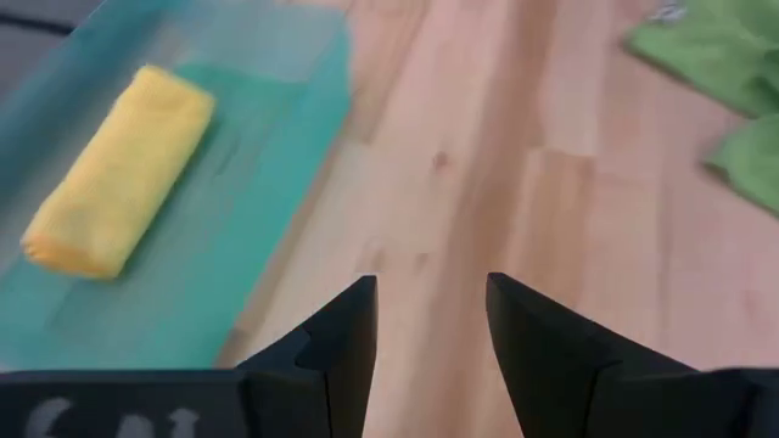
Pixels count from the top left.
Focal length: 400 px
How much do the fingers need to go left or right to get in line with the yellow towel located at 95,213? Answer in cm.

Probably 19 cm left.

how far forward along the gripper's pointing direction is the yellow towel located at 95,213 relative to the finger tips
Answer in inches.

Roughly 5 in.

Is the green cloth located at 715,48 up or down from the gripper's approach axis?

The gripper should go up.

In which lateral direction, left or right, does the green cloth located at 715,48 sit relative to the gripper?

It's right for the green cloth located at 715,48.

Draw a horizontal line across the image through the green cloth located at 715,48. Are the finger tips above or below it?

In the image, the finger tips are below the green cloth located at 715,48.

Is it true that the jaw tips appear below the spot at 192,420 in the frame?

No.

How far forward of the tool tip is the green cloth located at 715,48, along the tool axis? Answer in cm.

Approximately 24 cm.

